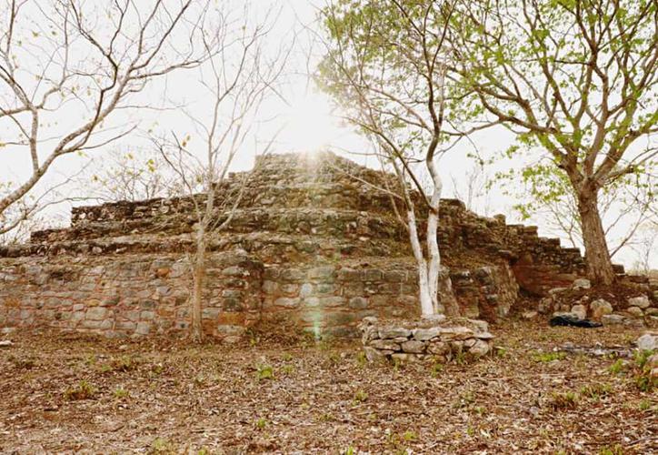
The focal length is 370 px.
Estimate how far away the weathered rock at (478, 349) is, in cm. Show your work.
Endpoints: (487, 341), (474, 356)
True size ≈ 29.9 cm
Size in the image = sqrt((487 - 474)^2 + (356 - 341)^2) = 20 px
Distance = focal length * true size / size in the image = 370 * 29.9 / 20 = 553.1 cm
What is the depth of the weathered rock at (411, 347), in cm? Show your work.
Endpoints: (400, 345), (425, 347)
True size ≈ 37.6 cm
Size in the image = sqrt((425 - 400)^2 + (347 - 345)^2) = 25 px
Distance = focal length * true size / size in the image = 370 * 37.6 / 25 = 556.5 cm
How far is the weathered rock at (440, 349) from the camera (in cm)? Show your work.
Endpoints: (427, 348), (450, 348)
True size ≈ 34.9 cm
Size in the image = 450 - 427 = 23 px
Distance = focal length * true size / size in the image = 370 * 34.9 / 23 = 561.4 cm
